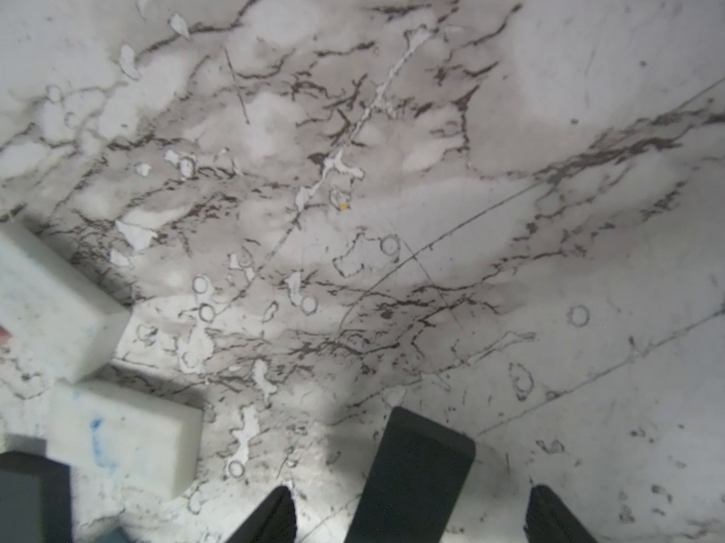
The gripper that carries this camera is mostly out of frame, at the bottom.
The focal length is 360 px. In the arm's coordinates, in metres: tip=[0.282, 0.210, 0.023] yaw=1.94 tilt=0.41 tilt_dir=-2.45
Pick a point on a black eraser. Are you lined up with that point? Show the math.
Black eraser: pixel (405, 502)
Where the gripper would land: (418, 502)
Offset right in the picture ≈ -0.003 m
Offset up in the picture ≈ 0.000 m
Picture right, in the arm's axes = (cos(yaw), sin(yaw)) = (cos(1.94), sin(1.94)) = (-0.361, 0.933)
Picture up, in the arm's axes = (-sin(yaw), cos(yaw)) = (-0.933, -0.361)
Move = offset right · picture right + offset up · picture up = -0.003 · (-0.361, 0.933) + 0.000 · (-0.933, -0.361) = (0.001, -0.003) m
Goal = tip + move = (0.282, 0.210) + (0.001, -0.003) = (0.283, 0.207) m
Length of the move = √(0.001² + (-0.003)²) = 0.003 m
Lined up (within 0.02 m)? 0.003 < 0.02, so yes
